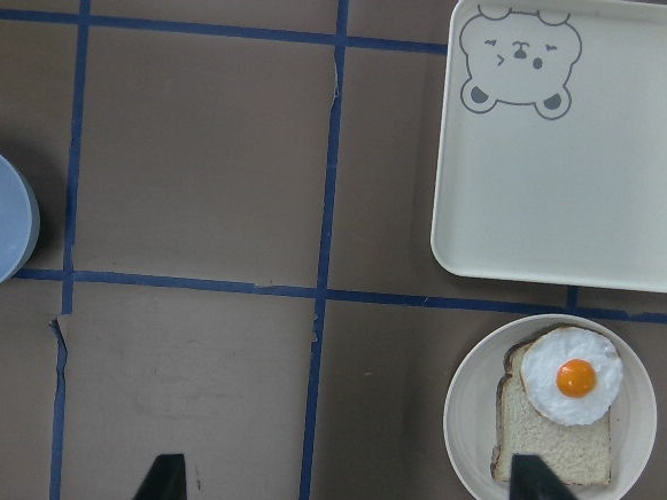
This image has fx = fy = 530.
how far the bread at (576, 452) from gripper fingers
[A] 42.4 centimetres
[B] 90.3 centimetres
A
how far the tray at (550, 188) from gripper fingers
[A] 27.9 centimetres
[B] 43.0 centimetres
B
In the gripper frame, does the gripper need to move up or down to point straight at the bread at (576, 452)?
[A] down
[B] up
A
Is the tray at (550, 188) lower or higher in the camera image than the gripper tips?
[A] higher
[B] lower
A
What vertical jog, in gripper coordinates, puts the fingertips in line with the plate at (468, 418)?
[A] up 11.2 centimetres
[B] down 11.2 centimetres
B
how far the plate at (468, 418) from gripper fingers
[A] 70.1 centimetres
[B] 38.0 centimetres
B
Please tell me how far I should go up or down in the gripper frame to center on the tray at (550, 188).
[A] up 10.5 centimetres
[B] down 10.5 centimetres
A
